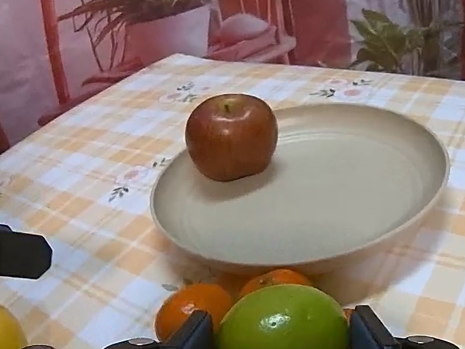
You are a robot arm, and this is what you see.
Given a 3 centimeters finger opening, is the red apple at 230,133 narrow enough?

no

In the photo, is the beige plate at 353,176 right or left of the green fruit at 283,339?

right

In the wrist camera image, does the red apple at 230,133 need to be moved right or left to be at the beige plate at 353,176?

right

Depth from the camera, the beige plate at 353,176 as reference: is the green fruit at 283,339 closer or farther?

closer

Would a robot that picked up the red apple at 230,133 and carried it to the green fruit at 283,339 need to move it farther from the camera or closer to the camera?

closer

